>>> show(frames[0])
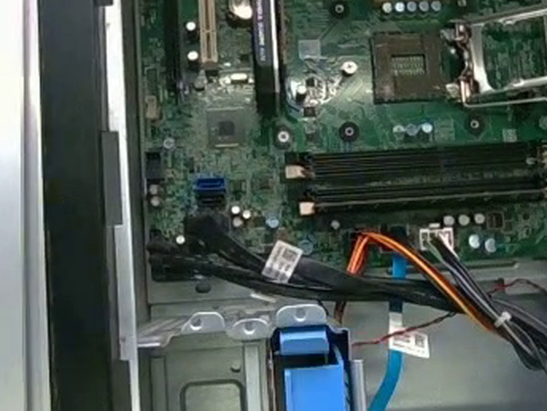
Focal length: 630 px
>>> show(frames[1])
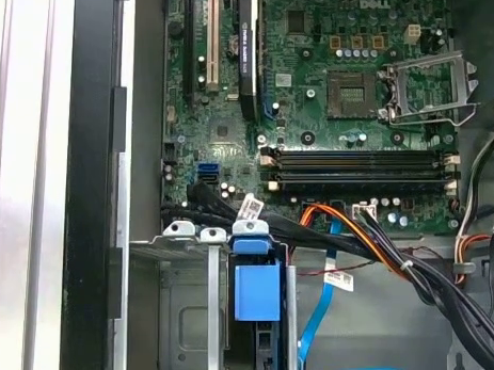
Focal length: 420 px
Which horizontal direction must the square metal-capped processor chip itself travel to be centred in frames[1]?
left

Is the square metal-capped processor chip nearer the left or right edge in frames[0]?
right

